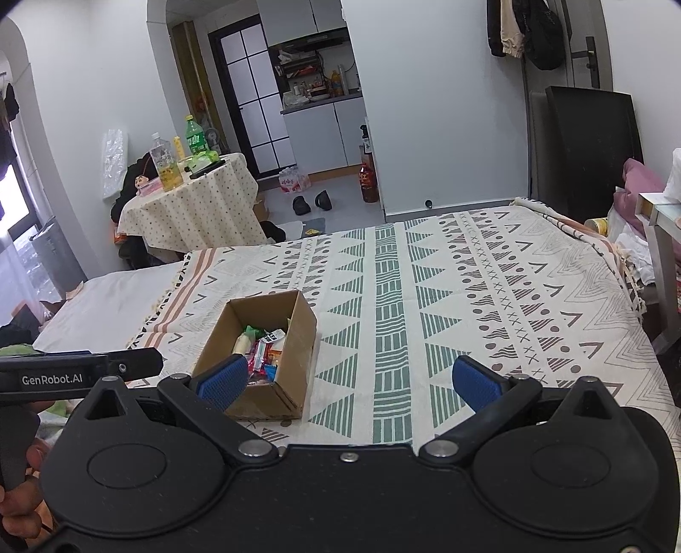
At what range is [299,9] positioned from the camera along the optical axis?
2102 mm

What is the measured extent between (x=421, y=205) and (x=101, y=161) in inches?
80.78

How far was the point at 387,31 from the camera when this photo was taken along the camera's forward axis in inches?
49.77

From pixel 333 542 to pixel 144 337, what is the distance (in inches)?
34.35

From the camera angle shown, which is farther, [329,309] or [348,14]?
[348,14]

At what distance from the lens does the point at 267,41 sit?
2.310 m

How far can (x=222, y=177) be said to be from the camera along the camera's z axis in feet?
3.580

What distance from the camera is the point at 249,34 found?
2.534 metres

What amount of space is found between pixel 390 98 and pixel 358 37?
387mm

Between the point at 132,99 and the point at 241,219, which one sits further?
the point at 132,99

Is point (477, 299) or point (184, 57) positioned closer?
point (477, 299)

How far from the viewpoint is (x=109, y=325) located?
805 mm

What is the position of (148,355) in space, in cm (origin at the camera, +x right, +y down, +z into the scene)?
(-12.5, 4.8, 16.5)

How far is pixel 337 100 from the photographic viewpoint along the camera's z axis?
256.9cm

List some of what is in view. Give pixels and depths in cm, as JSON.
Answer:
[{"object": "box", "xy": [298, 340], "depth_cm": 47.7}]

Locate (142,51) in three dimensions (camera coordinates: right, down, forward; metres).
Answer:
(-1.273, -1.408, 1.254)

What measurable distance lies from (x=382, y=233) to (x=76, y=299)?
4.441ft

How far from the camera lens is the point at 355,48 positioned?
133.9 centimetres
